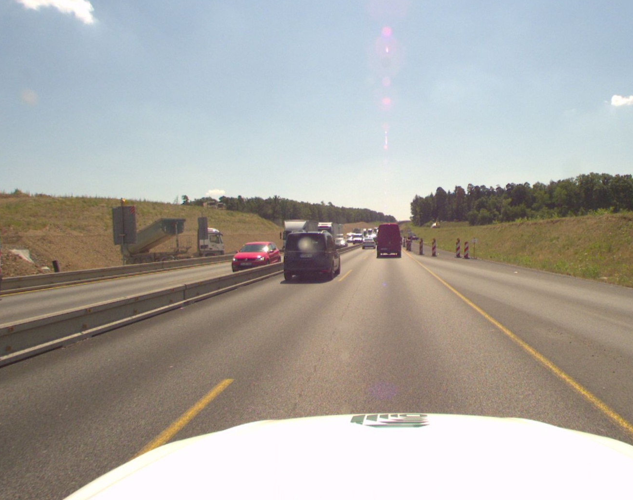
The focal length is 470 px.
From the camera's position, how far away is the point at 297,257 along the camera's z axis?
16.4 meters

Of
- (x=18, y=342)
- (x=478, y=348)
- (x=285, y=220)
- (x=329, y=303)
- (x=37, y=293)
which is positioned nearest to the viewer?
(x=478, y=348)

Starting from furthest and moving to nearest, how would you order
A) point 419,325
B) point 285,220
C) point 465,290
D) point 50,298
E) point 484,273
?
1. point 285,220
2. point 484,273
3. point 50,298
4. point 465,290
5. point 419,325

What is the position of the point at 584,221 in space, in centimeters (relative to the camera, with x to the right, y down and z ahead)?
(1818, -186, 2935)

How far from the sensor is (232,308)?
1113 cm

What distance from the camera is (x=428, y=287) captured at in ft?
46.6

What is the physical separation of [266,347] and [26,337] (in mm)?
3185

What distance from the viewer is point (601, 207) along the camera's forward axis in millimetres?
29579

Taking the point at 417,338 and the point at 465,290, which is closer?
the point at 417,338

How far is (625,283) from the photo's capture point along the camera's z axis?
540 inches

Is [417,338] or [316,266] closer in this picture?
[417,338]

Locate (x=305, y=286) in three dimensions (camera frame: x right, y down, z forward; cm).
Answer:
(-26, 115, 1532)

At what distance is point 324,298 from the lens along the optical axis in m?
12.2

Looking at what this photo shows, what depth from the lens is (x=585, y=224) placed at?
2888 cm

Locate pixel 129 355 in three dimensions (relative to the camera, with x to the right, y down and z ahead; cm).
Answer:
(-242, 137, 673)

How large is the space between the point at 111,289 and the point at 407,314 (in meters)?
11.1

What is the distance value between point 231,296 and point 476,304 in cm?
653

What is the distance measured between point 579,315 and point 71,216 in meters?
81.6

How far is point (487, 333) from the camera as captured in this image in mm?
7043

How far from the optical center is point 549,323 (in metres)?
7.68

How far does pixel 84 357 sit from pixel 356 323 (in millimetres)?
4101

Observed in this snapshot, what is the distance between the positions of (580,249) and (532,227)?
622 inches

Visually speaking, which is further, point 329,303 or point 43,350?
point 329,303
